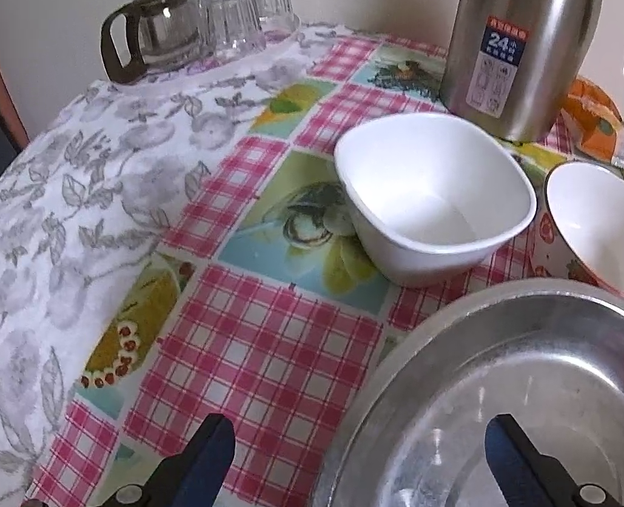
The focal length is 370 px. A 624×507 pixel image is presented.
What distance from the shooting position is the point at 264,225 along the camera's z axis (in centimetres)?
26.0

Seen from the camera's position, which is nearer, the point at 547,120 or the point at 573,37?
the point at 573,37

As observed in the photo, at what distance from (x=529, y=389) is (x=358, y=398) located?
0.304 ft

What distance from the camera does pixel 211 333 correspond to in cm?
21.6

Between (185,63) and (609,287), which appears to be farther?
(185,63)

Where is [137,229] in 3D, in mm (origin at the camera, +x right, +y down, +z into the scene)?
(-136, -23, 269)

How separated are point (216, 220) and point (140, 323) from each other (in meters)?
0.090

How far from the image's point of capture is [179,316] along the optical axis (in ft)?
0.735

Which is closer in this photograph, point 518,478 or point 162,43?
point 518,478

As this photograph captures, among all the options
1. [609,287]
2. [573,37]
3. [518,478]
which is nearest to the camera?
[518,478]

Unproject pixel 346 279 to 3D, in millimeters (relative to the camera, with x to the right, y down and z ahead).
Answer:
(21, 16, 231)

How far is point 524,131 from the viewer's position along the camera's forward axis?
30.2 cm

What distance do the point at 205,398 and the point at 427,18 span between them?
1.710 ft

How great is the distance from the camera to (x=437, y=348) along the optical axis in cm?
13.9

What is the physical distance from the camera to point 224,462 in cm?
9.3

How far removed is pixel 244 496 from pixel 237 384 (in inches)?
2.46

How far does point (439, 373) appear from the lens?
14.6cm

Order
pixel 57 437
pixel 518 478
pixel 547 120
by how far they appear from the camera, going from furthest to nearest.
pixel 547 120
pixel 57 437
pixel 518 478

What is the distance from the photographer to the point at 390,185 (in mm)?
259

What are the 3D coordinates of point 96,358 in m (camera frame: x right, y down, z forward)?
(-0.145, 0.062, 0.211)

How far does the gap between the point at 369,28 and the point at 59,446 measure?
0.589m

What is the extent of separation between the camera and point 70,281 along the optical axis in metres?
0.248

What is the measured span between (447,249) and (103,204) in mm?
280
